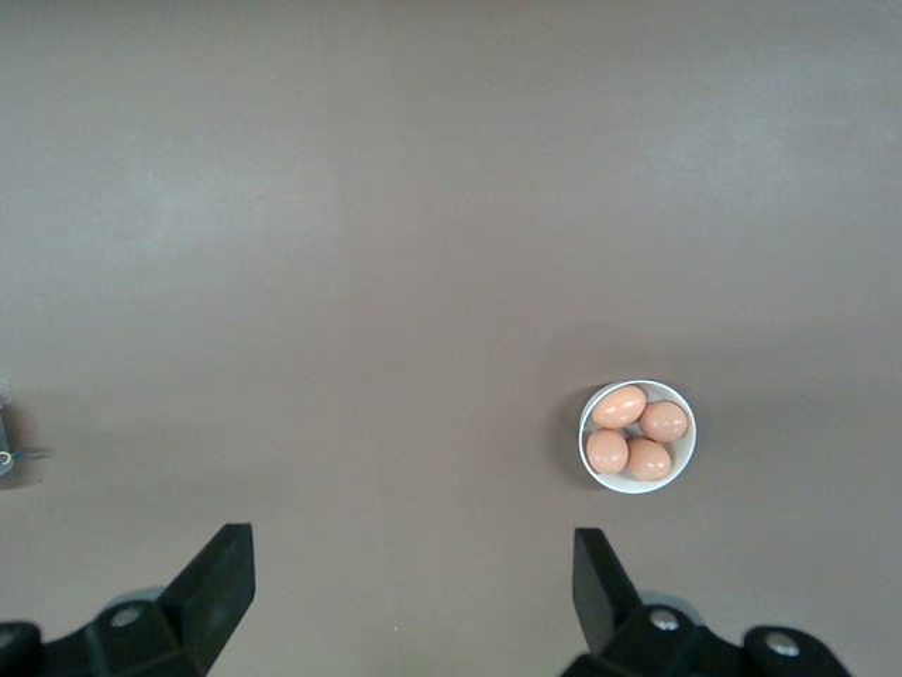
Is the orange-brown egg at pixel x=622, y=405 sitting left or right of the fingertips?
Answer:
right
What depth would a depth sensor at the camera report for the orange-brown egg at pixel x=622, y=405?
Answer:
roughly 54.8 centimeters
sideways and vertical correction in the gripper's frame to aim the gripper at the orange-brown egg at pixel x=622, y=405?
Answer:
right by 18.3 centimeters, down by 5.0 centimeters
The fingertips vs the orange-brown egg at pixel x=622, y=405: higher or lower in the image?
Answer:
lower
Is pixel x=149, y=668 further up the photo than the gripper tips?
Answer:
no
